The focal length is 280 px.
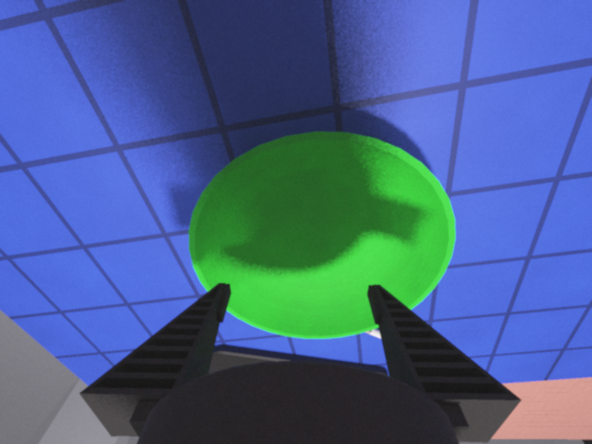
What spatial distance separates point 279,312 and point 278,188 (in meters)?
0.083

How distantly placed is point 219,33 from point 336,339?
0.215 meters

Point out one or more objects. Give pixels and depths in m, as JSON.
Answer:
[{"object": "bowl", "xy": [321, 233], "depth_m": 0.163}]

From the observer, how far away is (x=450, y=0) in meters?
0.107

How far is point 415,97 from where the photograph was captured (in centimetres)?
12.6

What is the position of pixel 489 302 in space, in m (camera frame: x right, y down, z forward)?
(0.138, 0.058, 0.200)

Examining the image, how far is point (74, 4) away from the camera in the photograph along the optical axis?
10.9cm

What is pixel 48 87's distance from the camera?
12.6 centimetres

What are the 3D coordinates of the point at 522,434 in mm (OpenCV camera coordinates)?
(261, 245, 325)

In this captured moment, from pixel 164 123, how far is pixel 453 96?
133 millimetres

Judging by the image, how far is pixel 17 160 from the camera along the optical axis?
14.5 centimetres

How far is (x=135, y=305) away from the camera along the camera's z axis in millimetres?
207

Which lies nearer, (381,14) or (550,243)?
(381,14)

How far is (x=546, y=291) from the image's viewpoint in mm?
193

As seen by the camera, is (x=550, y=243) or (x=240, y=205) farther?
(x=550, y=243)

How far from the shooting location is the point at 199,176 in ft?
0.488

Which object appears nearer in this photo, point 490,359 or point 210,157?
point 210,157
